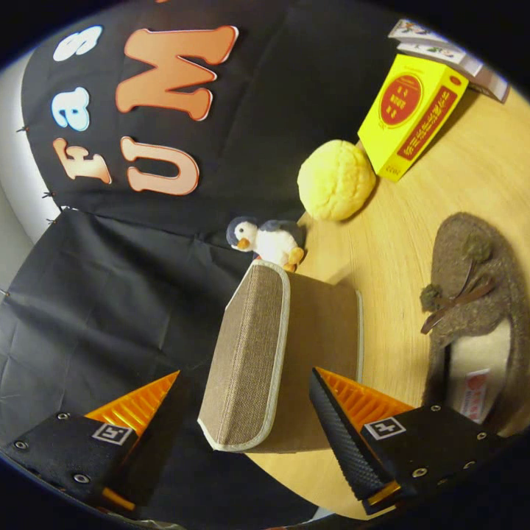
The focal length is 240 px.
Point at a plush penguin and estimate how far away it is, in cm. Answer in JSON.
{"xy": [275, 238], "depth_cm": 60.6}
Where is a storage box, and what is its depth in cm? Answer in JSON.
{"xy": [295, 308], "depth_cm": 29.0}
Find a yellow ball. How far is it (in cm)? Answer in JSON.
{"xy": [334, 177], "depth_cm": 35.6}
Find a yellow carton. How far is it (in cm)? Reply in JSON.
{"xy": [386, 133], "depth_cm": 27.6}
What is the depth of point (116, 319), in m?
0.94
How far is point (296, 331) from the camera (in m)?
0.27
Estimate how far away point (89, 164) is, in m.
0.76
